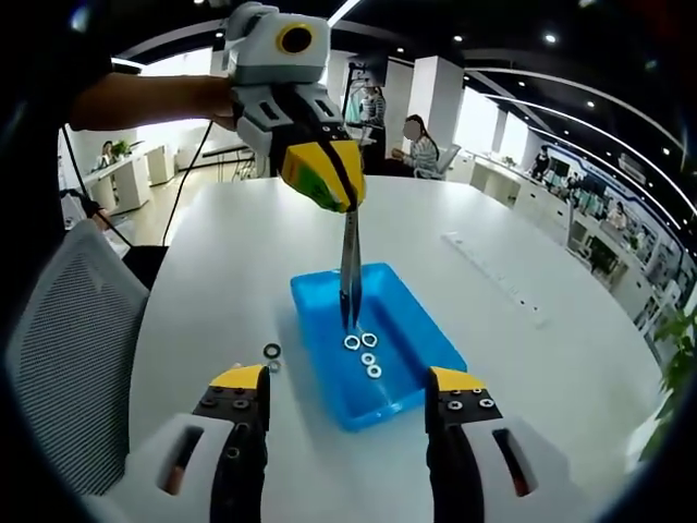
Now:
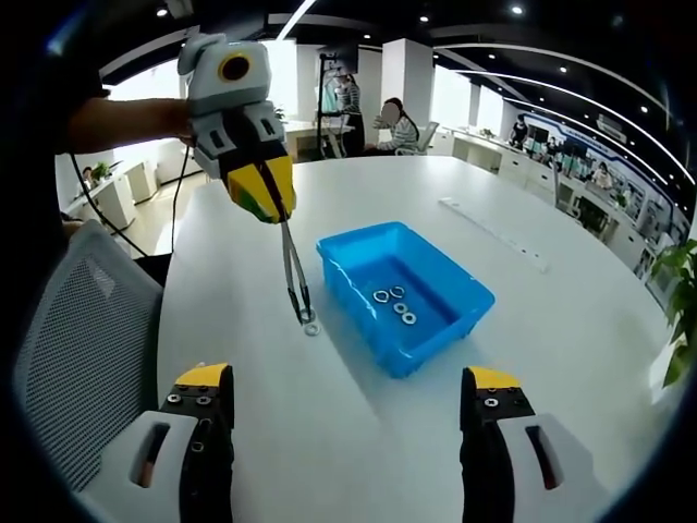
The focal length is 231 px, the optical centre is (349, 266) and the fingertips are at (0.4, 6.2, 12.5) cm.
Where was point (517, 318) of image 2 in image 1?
[499, 377]
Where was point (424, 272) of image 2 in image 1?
[401, 322]
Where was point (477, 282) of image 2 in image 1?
[450, 345]
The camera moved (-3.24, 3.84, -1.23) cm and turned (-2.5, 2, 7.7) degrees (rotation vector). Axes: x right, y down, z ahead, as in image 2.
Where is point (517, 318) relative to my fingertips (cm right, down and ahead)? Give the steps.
In image 1: (499, 377)
Lens distortion: too large to triangulate
Depth by eye ≈ 23.3 cm
Right of the camera ≈ 21.5 cm
Down from the camera ≈ 6.7 cm
From the fingertips = (right, down, depth) - fingertips = (21.5, 6.7, 23.3) - (0.4, 6.2, 12.5) = (21.1, 0.5, 10.8) cm
Between the fingers? no
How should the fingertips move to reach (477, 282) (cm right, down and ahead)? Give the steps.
In image 1: (450, 345)
Lens distortion: too large to triangulate
Depth by eye ≈ 20.7 cm
Right of the camera ≈ 12.9 cm
Down from the camera ≈ 1.6 cm
From the fingertips = (right, down, depth) - fingertips = (12.9, 1.6, 20.7) - (0.4, 6.2, 12.5) = (12.5, -4.6, 8.2) cm
Between the fingers? no
